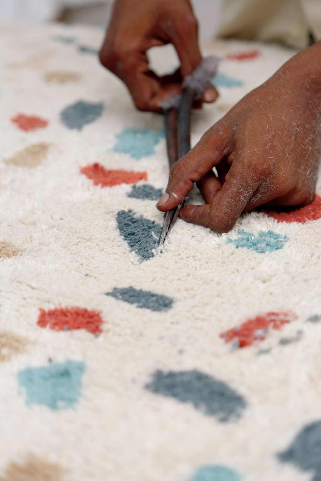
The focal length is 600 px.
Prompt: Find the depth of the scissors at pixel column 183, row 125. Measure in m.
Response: 0.571

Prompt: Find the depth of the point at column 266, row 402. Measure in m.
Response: 0.366

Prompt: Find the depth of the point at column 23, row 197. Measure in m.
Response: 0.548

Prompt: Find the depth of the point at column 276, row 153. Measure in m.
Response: 0.475

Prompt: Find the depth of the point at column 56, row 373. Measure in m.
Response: 0.391

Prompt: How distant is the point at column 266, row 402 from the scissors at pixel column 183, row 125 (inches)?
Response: 11.6

